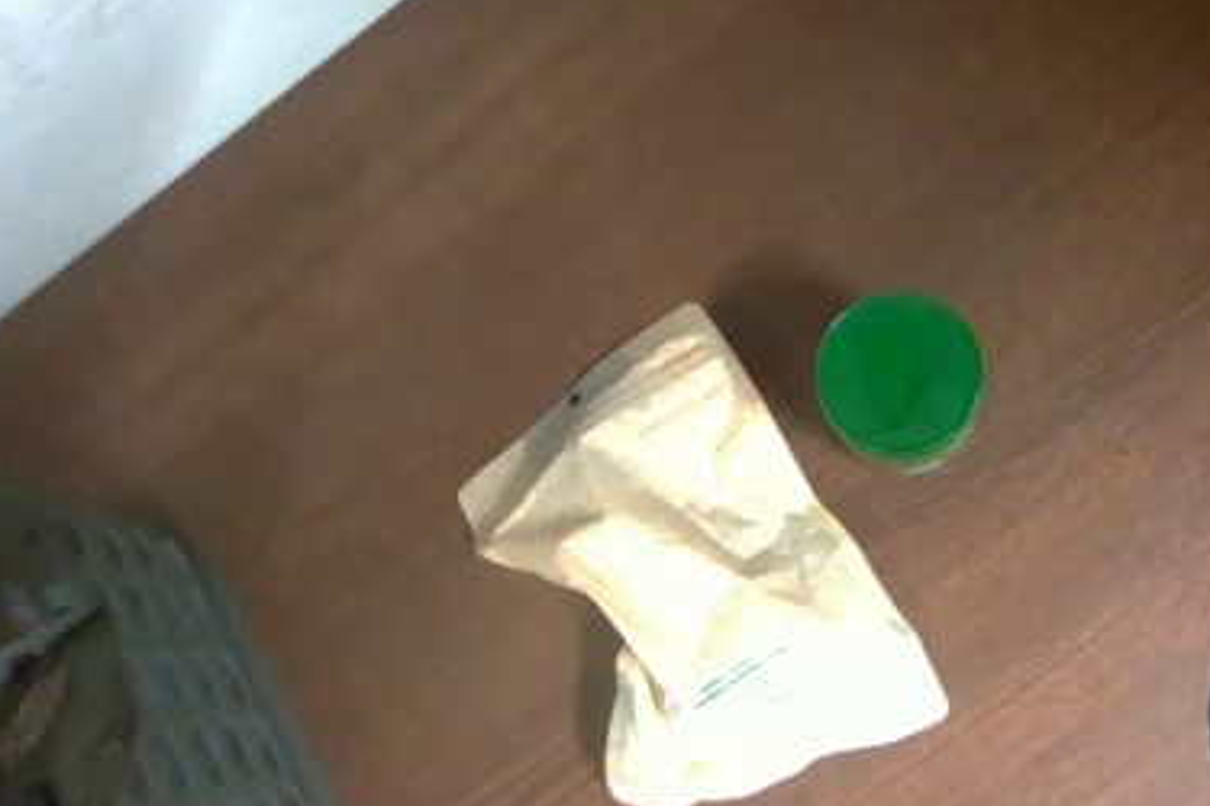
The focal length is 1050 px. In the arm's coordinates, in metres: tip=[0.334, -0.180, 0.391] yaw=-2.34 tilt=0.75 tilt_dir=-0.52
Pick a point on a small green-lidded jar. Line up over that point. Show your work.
Small green-lidded jar: at (901, 362)
Spot straight below the gripper: (879, 615)
Offset right in the image ~ 0.016 m
Offset up in the image ~ 0.097 m
Image right, in the arm's axes = (cos(yaw), sin(yaw)) = (cos(-2.34), sin(-2.34)) = (-0.696, -0.718)
Image up, in the arm's axes = (-sin(yaw), cos(yaw)) = (0.718, -0.696)
Move = offset right * image right + offset up * image up = 0.016 * (-0.696, -0.718) + 0.097 * (0.718, -0.696) = (0.059, -0.079) m
New position = tip + move = (0.334, -0.180) + (0.059, -0.079) = (0.393, -0.259) m
Length of the move = sqrt(0.059**2 + (-0.079)**2) = 0.099 m
Lined up already (within 0.02 m)? 0.099 >= 0.02, so no
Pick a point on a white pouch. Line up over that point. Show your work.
White pouch: at (643, 504)
Spot straight below the gripper: (879, 615)
Offset right in the image ~ -0.100 m
Offset up in the image ~ 0.046 m
Image right, in the arm's axes = (cos(yaw), sin(yaw)) = (cos(-2.34), sin(-2.34)) = (-0.696, -0.718)
Image up, in the arm's axes = (-sin(yaw), cos(yaw)) = (0.718, -0.696)
Move = offset right * image right + offset up * image up = -0.100 * (-0.696, -0.718) + 0.046 * (0.718, -0.696) = (0.103, 0.040) m
New position = tip + move = (0.334, -0.180) + (0.103, 0.040) = (0.437, -0.140) m
Length of the move = sqrt(0.103**2 + 0.040**2) = 0.110 m
Lined up already (within 0.02 m)? 0.110 >= 0.02, so no
